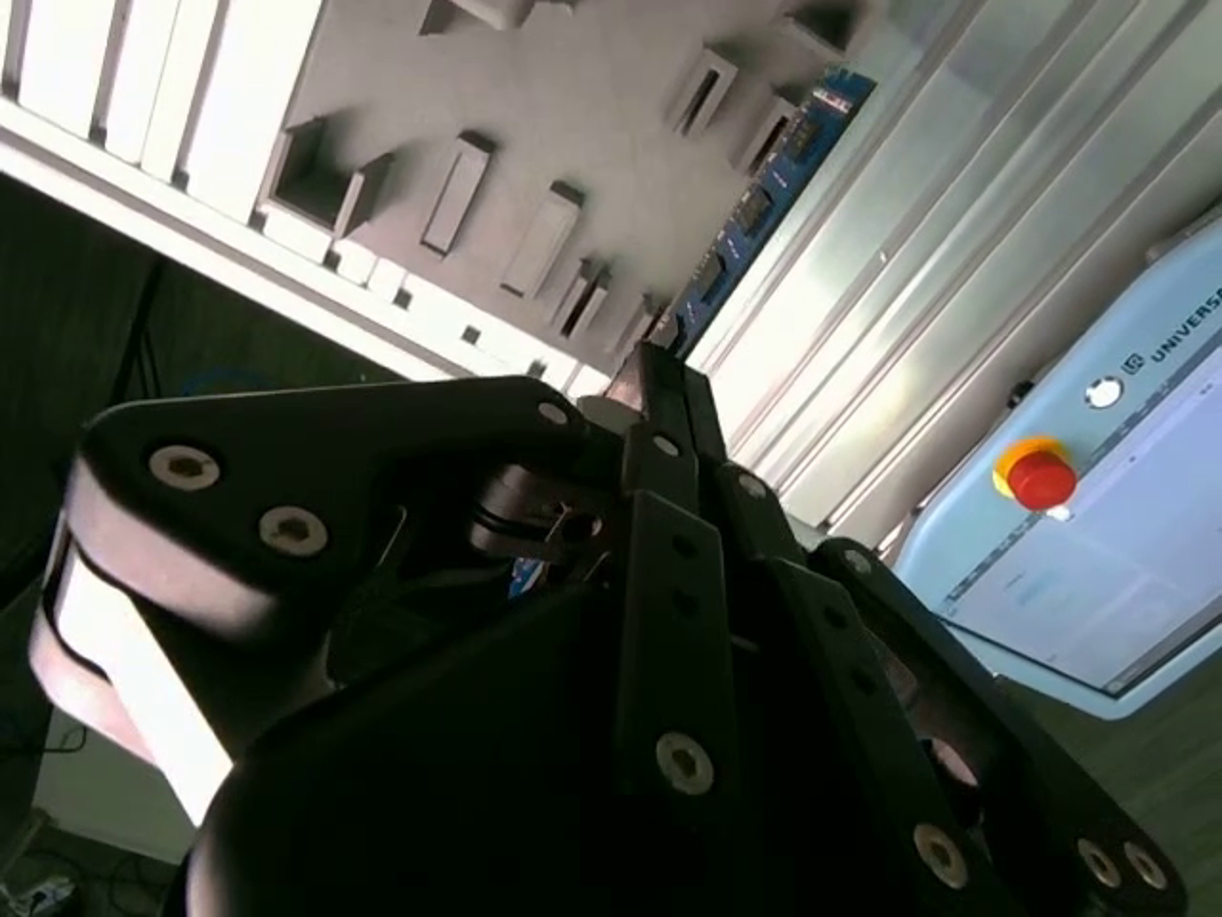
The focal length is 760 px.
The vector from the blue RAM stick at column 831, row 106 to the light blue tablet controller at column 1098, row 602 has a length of 0.408 m.
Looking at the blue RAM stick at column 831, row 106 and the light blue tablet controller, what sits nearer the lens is the blue RAM stick.
